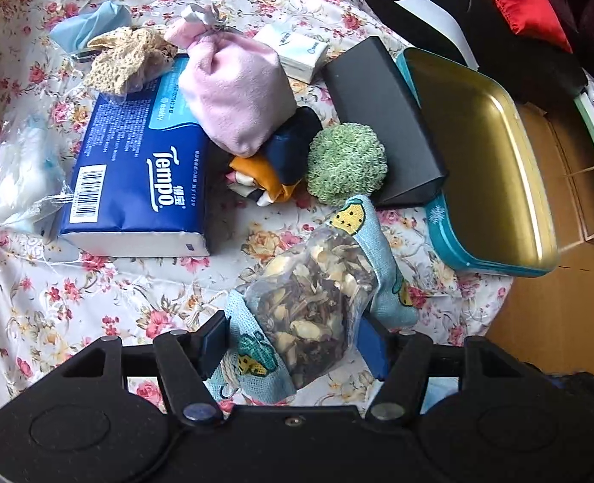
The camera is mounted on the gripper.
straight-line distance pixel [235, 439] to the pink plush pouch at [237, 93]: 7 inches
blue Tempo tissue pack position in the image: [143, 170]
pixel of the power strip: Power strip not visible
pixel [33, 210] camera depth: 6 inches
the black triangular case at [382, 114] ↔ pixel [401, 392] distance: 10 inches
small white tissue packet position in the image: [292, 50]
